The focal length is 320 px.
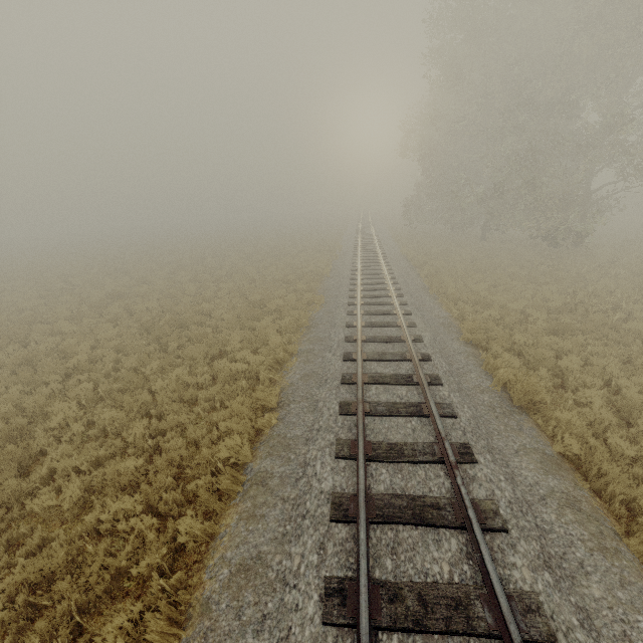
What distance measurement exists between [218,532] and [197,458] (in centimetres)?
173

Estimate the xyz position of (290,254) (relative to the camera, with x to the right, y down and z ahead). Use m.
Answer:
(-2.65, -5.77, 27.78)

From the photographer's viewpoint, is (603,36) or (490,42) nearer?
(603,36)

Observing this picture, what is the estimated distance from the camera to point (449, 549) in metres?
4.33

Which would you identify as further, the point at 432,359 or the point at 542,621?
the point at 432,359

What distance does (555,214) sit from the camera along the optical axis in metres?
21.6

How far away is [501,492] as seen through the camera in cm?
509

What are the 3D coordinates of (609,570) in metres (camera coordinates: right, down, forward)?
(3.72, 3.21, 4.15)

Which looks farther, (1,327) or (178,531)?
(1,327)

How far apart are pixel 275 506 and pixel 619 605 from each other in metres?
4.50

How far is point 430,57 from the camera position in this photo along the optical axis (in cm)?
2506

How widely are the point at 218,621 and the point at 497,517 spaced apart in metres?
3.94

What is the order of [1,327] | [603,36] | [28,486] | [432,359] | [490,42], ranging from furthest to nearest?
[490,42]
[603,36]
[1,327]
[432,359]
[28,486]

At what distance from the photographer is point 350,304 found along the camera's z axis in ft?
45.0

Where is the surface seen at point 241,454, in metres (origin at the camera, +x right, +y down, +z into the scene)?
(-1.61, 2.68, 6.48)

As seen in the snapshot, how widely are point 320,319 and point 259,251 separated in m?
18.4

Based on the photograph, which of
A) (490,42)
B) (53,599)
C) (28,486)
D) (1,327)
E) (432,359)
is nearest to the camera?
(53,599)

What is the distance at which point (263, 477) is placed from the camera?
5797 mm

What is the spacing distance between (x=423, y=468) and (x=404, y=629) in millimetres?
2386

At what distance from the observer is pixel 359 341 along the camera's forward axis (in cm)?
994

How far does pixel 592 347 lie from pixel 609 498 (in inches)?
242

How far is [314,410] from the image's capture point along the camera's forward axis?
749 centimetres

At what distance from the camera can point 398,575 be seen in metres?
4.07
